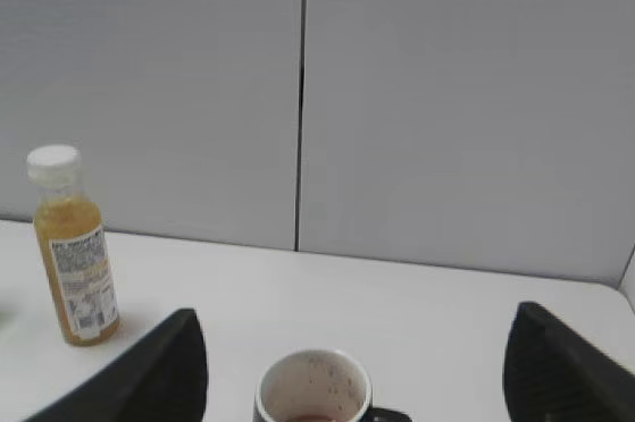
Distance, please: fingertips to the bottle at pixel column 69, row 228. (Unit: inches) 16.5
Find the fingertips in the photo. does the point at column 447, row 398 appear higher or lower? lower
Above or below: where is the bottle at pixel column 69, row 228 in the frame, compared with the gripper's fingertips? above
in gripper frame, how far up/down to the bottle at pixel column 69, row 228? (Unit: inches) 4.4 down
